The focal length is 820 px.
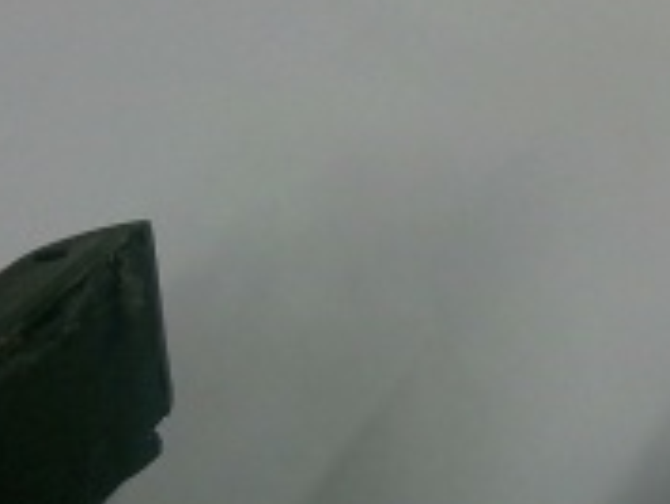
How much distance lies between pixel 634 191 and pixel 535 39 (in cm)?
3.9

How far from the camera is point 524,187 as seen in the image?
0.144 m

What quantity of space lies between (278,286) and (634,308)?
5.9 cm

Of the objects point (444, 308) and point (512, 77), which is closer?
point (444, 308)

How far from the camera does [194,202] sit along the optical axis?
149 mm

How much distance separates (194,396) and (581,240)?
0.068 metres

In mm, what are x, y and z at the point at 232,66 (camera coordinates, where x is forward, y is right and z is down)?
(163, -19, -36)

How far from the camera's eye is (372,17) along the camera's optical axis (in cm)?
16.6

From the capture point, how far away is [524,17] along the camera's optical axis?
0.532ft

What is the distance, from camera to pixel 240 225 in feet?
0.480

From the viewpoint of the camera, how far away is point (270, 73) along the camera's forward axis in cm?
16.1

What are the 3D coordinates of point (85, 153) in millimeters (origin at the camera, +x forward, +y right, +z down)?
(157, -44, -18)

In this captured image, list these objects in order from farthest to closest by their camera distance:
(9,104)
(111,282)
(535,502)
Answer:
(9,104) > (535,502) > (111,282)

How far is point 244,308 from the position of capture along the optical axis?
0.139 m

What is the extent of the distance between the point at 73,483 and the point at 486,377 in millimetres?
68

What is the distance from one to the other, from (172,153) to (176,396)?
4.6 centimetres

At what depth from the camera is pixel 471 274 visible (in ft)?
0.450

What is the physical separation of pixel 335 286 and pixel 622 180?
55mm

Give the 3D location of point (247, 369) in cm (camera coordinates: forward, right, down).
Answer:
(13.4, -1.3, 1.8)

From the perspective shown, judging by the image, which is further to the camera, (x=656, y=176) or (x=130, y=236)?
(x=656, y=176)

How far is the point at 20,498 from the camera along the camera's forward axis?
72 mm

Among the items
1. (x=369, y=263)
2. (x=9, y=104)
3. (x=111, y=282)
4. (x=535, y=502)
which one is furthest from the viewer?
(x=9, y=104)

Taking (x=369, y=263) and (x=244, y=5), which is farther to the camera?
(x=244, y=5)
